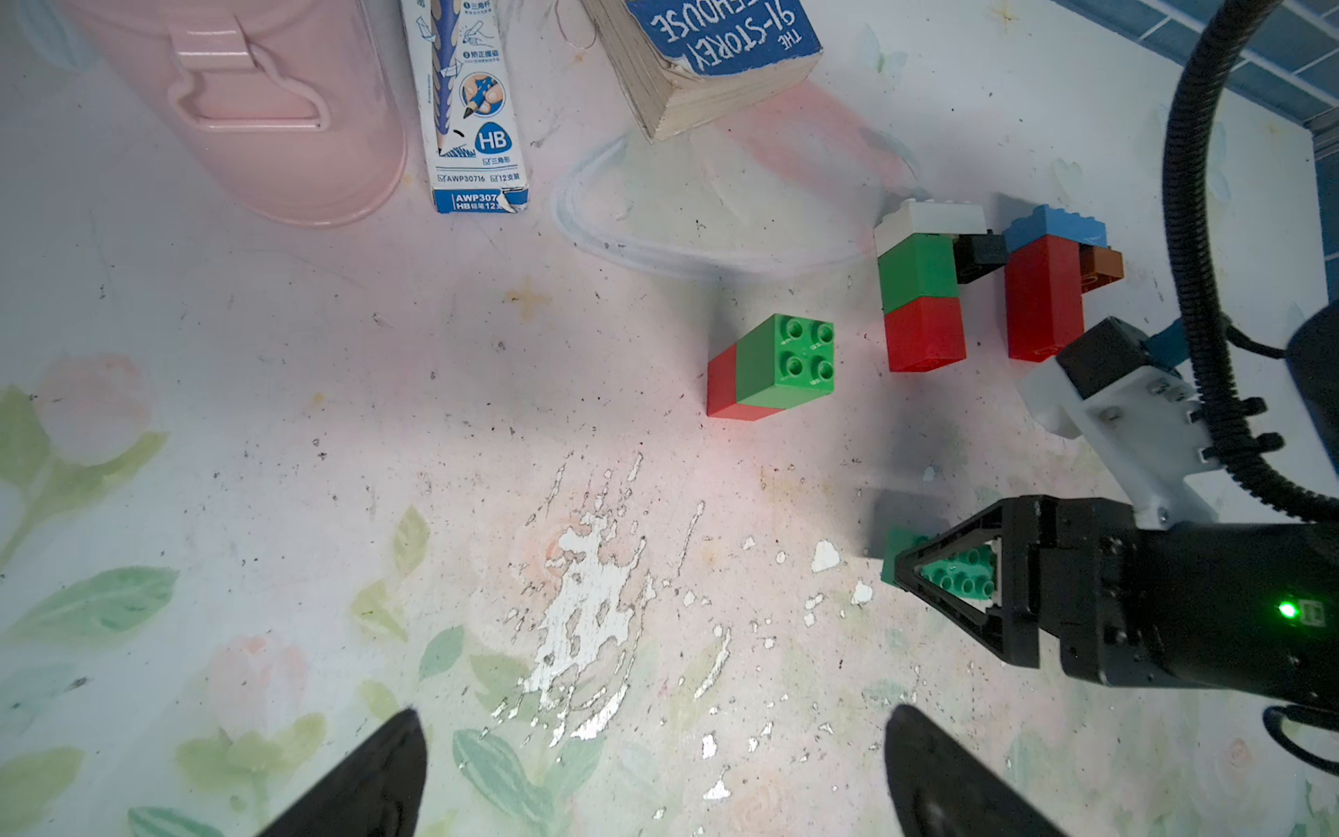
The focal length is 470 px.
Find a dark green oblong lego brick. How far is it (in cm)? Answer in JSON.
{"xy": [918, 271], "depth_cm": 30.0}
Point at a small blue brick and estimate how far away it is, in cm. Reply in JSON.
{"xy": [1048, 222], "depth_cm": 33.6}
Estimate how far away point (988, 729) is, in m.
0.324
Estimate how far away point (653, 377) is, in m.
0.275
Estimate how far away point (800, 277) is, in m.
0.310
